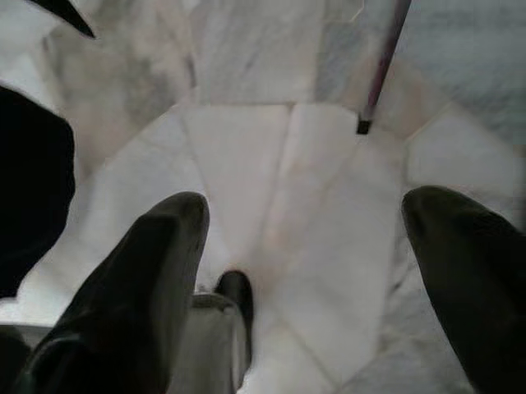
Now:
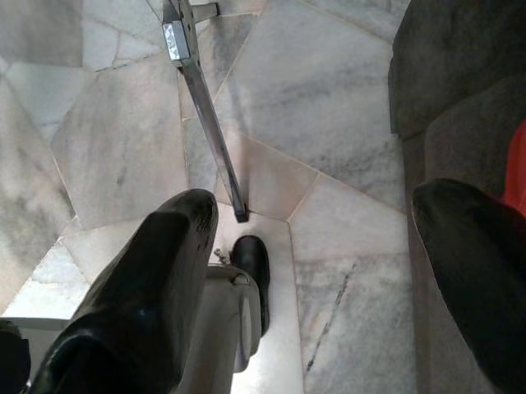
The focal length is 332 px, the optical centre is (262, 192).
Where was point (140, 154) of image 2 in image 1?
[275, 44]
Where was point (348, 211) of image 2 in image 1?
[470, 145]
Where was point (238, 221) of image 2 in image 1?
[357, 131]
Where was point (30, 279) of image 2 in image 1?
[136, 138]
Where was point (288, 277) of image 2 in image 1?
[395, 195]
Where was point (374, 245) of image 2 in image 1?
[490, 184]
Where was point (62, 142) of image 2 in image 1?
[202, 16]
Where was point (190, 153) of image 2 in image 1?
[325, 53]
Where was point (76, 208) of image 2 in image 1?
[199, 80]
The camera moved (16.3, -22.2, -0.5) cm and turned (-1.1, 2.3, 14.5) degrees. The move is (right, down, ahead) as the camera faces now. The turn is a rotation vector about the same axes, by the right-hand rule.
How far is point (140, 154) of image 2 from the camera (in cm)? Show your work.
Match in image 1: (275, 44)
Lens distortion: small
With the camera's turn undone = (275, 44) rotated by (1.1, -2.3, -14.5) degrees = (223, 39)
Parallax in y = 39 - 154 = -115 px
Pixels from centre = 39 - 192 = -153 px
Depth = (focal length * move down - pixels from centre * move ahead) / parallax = (332 * (-22.2) - (-153) * (-0.5)) / (-115) = (-7370.4 - 76.5) / (-115) = -7446.9 / (-115) = 64.8 cm
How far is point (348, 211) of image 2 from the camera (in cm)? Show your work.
Match in image 1: (470, 145)
Lens distortion: small
With the camera's turn undone = (470, 145) rotated by (1.1, -2.3, -14.5) degrees = (434, 92)
Parallax in y = 92 - 211 = -119 px
Pixels from centre = 92 - 192 = -100 px
Depth = (focal length * move down - pixels from centre * move ahead) / parallax = (332 * (-22.2) - (-100) * (-0.5)) / (-119) = (-7370.4 - 50) / (-119) = -7420.4 / (-119) = 62.4 cm
